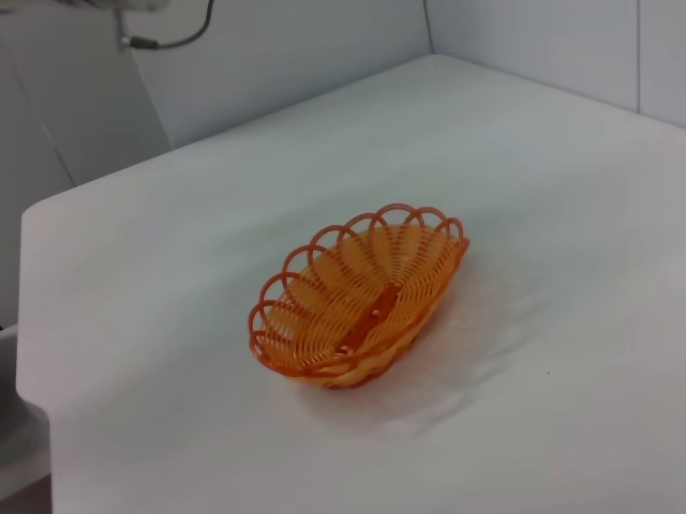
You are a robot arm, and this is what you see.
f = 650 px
depth check: the white wall at [279, 53] beyond point [197, 243]?
a) Yes
b) No
=> a) Yes
quick check: point [660, 109] or point [144, 380] closer to cam?
a) point [144, 380]
b) point [660, 109]
=> a) point [144, 380]
What depth would a depth sensor at the camera report for point [56, 25]?
a) 17.3 inches
b) 27.6 inches
c) 44.1 inches
d) 10.8 inches
=> c) 44.1 inches
